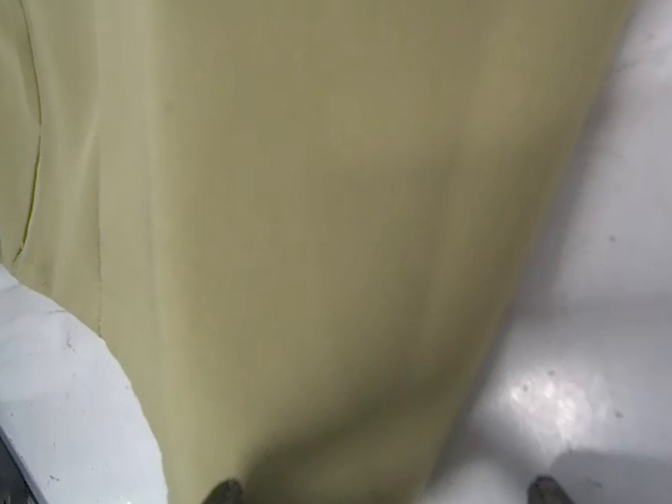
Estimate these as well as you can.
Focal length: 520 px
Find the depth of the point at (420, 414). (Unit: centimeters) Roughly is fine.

Around 10 cm.

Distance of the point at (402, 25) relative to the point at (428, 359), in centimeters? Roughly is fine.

Around 6 cm.

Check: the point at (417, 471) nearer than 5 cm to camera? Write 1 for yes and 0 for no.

0

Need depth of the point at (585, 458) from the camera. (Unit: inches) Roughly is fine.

Around 4 in.

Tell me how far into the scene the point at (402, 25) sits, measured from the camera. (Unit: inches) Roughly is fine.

Around 3 in.

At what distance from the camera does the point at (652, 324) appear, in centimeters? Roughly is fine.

Around 8 cm.

